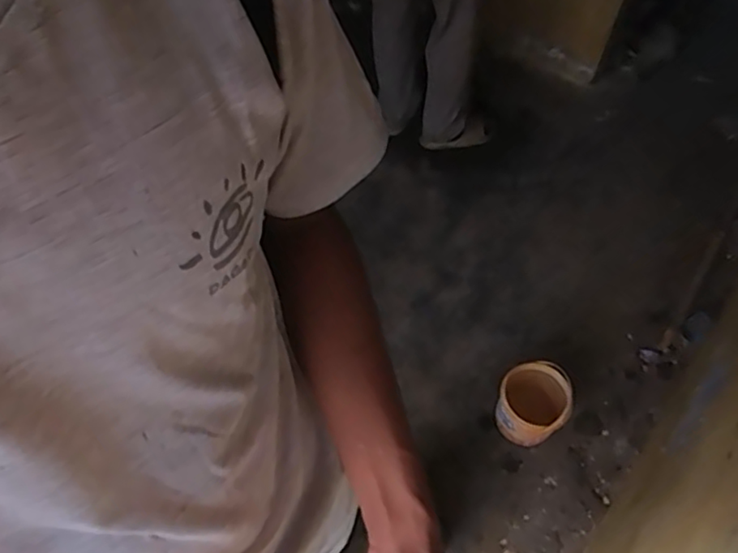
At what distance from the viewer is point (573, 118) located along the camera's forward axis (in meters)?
1.98

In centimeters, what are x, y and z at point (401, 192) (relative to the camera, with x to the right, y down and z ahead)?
(9.5, -25.0, 182.1)

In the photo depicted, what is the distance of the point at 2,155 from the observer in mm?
187

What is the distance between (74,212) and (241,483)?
0.22 m

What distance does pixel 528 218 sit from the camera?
1.84 meters

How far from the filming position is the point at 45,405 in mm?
257

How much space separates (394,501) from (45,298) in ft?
0.83

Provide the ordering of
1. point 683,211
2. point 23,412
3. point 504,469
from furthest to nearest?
point 683,211 → point 504,469 → point 23,412

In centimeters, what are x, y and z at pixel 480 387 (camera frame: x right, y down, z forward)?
(28.2, 28.0, 155.0)

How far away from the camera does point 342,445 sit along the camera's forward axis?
16.58 inches

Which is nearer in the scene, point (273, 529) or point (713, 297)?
point (273, 529)

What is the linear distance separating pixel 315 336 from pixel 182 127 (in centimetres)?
23.0

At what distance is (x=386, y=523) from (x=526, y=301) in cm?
138.3

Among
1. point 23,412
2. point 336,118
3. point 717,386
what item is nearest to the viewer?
point 23,412

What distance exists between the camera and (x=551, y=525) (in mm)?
1382

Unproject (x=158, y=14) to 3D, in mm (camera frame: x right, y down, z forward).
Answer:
(-74, -92, 215)

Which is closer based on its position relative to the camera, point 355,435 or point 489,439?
point 355,435

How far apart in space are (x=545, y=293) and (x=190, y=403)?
1.51 m

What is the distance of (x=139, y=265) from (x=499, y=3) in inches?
78.21

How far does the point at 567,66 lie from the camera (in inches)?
77.99

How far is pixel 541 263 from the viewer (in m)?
1.77

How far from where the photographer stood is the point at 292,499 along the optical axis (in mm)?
440
